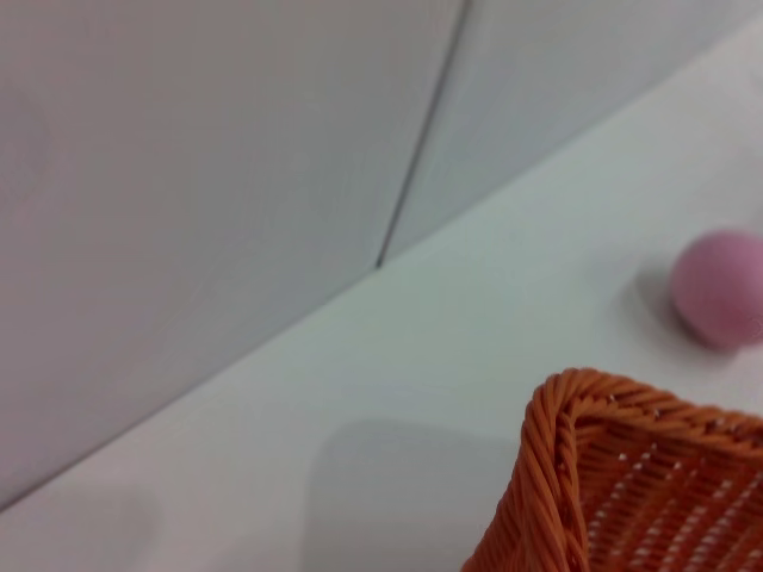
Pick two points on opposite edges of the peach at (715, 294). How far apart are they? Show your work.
True span ≈ 7.0 cm
Edge pixels: (715, 231), (715, 350)
Span in pixels = 350 - 231 = 119 px
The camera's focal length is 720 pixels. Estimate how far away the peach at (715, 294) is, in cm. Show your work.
Depth = focal length · true span / span in pixels = 720 · 7.0 / 119 = 42.4 cm
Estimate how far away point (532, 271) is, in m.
0.436
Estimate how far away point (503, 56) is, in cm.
34.2
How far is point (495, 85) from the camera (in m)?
0.355
